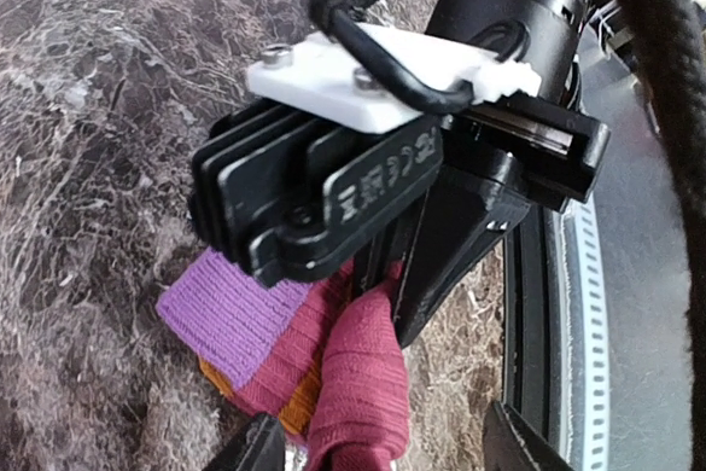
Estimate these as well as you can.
> If the magenta-purple sock at pixel column 228, row 317 were picked up and set down at the ribbed cloth sock at pixel column 359, row 425, which way would it have moved across the image: left or right?
right
> Which vertical direction in the image is the ribbed cloth sock at pixel column 359, row 425 from the magenta-purple sock at pixel column 228, row 317? Answer up or down.
down
> Advancing 26 mm: do the gripper fingertips stop short of the magenta-purple sock at pixel column 228, row 317? (yes/no)
Yes.
